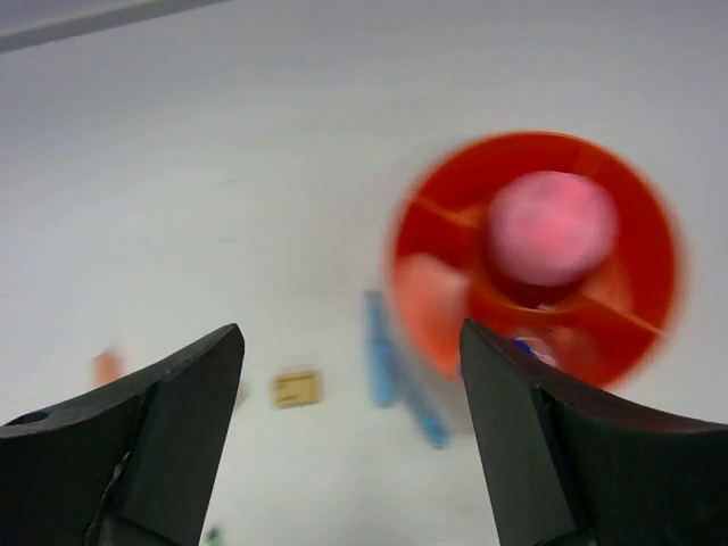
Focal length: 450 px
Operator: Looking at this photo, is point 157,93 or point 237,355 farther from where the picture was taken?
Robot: Point 157,93 is further away.
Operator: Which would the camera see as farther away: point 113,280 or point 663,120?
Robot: Point 113,280 is more distant.
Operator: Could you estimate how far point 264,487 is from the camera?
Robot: Maybe 32.3 centimeters.
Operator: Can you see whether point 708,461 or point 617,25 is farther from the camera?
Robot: Point 617,25 is farther.
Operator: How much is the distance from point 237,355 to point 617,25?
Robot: Looks like 38.7 centimeters.
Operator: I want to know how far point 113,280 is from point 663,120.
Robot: Looks like 45.7 centimeters.
